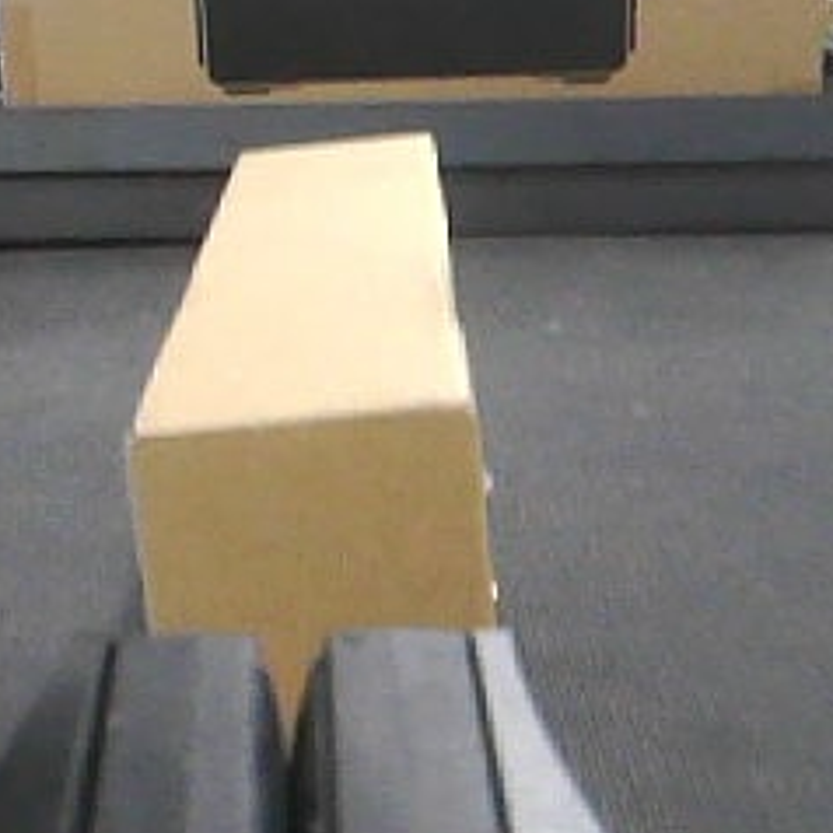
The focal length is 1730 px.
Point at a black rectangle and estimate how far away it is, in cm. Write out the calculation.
Location: (449, 12)
Endpoints: (197, 22), (631, 9)
Apparent size = sqrt((631 - 197)**2 + (22 - 9)**2) = 434 px
Real size ~ 23.8 cm
Distance = focal length * real size / apparent size = 1730 * 23.8 / 434 = 94.9 cm
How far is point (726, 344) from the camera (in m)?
0.762
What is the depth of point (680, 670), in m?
0.483
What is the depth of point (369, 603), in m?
0.265
